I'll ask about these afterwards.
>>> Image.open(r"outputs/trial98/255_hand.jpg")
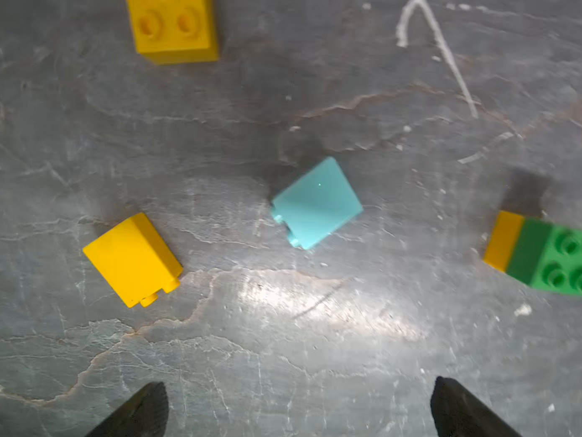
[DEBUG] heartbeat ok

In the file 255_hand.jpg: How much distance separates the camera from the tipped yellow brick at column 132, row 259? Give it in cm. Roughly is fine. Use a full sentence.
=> Judging by eye, the tipped yellow brick at column 132, row 259 is 15 cm from the camera.
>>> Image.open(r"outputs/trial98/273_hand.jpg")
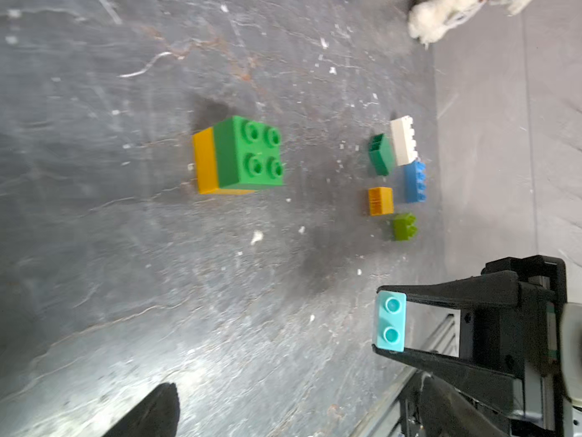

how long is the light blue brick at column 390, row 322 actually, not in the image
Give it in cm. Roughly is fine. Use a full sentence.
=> The longest visible dimension of the light blue brick at column 390, row 322 is 3 cm.
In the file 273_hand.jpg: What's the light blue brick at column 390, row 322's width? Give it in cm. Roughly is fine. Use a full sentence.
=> The light blue brick at column 390, row 322 is roughly 2 cm across.
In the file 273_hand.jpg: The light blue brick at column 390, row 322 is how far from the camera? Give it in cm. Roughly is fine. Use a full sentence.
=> The estimated depth of the light blue brick at column 390, row 322 from the camera is 17 cm.
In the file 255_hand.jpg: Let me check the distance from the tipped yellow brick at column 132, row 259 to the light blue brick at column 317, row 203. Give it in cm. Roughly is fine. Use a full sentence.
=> The distance of the tipped yellow brick at column 132, row 259 from the light blue brick at column 317, row 203 is about 10 cm.
